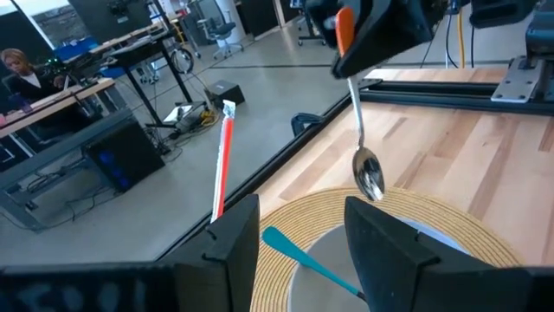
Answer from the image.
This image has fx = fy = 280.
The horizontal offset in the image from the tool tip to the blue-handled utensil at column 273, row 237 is 1.7 centimetres to the left.
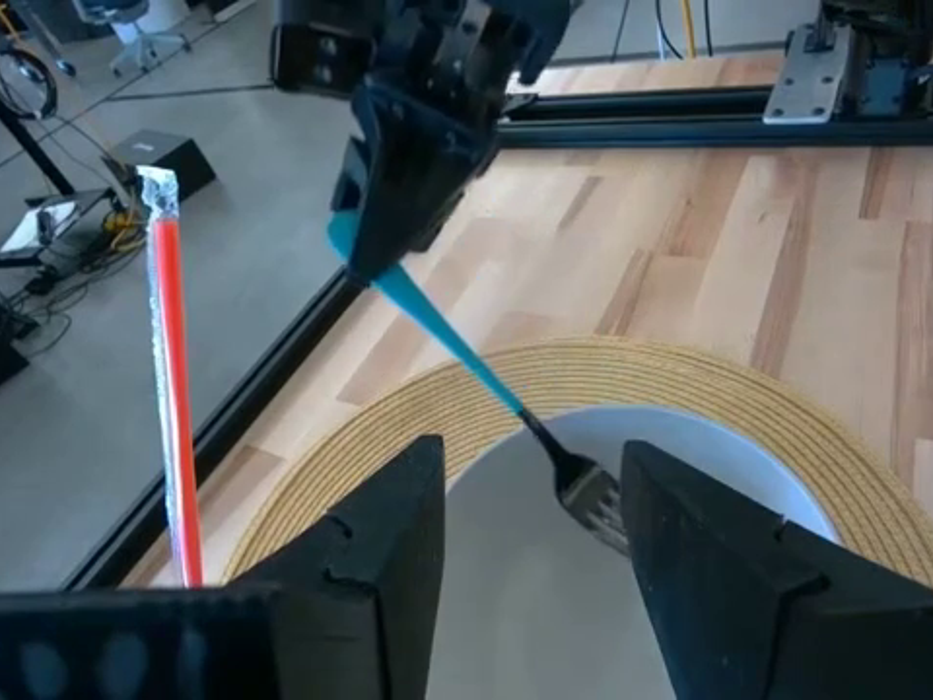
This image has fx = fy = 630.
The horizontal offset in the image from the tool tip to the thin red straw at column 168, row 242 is 9.7 centimetres to the left.
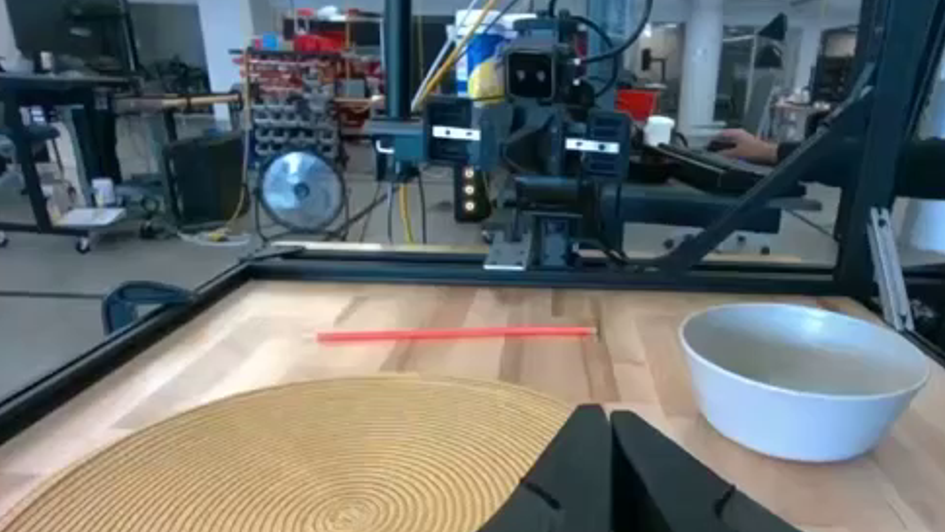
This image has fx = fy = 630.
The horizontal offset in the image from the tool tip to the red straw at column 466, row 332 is 7.6 centimetres to the left.
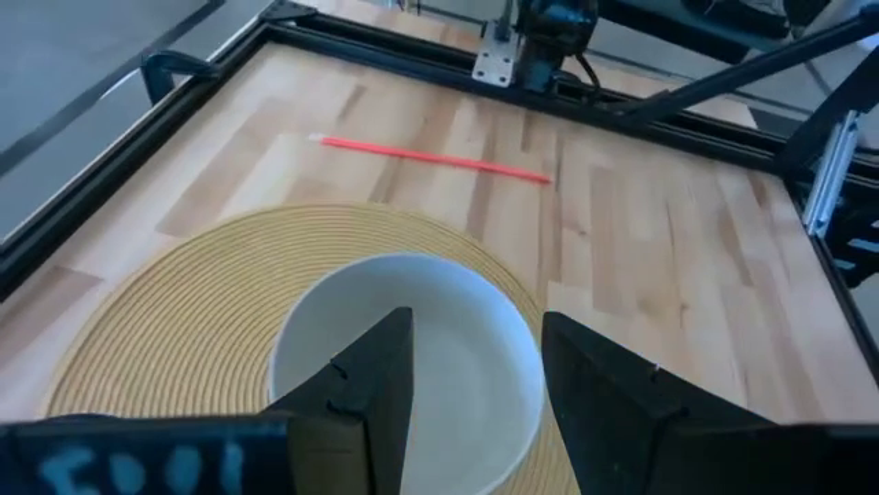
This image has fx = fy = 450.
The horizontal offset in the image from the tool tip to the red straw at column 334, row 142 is 13.1 centimetres to the left.
